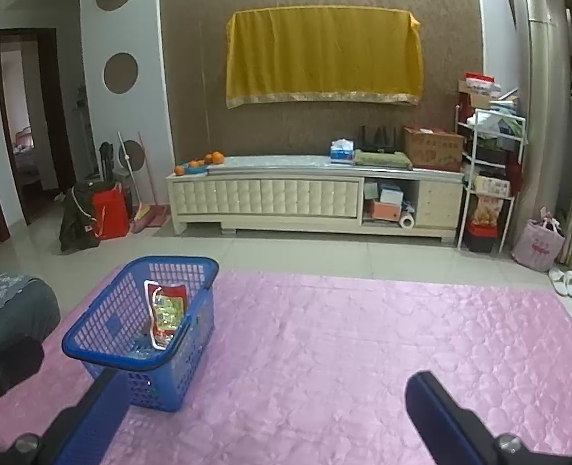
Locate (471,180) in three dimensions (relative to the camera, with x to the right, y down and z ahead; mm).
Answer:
(985, -305, 1559)

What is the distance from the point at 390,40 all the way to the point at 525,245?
4.441ft

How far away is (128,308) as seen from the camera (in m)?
0.516

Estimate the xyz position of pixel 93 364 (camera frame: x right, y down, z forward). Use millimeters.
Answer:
(-240, 158, 339)

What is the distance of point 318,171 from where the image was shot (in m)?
1.707

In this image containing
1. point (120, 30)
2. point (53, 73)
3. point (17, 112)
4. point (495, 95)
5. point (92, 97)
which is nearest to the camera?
point (495, 95)

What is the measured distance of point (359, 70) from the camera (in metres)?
1.698

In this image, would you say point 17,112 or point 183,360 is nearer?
point 183,360

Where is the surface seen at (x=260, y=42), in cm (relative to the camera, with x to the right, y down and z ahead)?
(-13.0, -111.1, 169.3)

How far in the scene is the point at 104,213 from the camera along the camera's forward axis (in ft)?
6.189

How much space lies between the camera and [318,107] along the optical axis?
1.887 m

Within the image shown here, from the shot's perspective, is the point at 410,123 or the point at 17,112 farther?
the point at 17,112

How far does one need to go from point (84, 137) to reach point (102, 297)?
3.216 meters

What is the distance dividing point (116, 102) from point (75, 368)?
6.760 feet

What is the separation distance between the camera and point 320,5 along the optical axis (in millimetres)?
1611

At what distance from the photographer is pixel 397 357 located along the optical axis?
1.599 ft

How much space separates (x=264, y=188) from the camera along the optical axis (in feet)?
5.880

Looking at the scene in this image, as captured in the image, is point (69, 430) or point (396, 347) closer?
point (69, 430)

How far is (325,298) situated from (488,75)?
6.181ft

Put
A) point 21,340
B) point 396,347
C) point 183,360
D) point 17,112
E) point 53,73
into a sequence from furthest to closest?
point 17,112, point 53,73, point 396,347, point 183,360, point 21,340

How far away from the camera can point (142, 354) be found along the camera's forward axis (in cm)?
45.9

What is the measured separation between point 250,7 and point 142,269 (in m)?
1.820

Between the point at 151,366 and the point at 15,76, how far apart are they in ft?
15.915
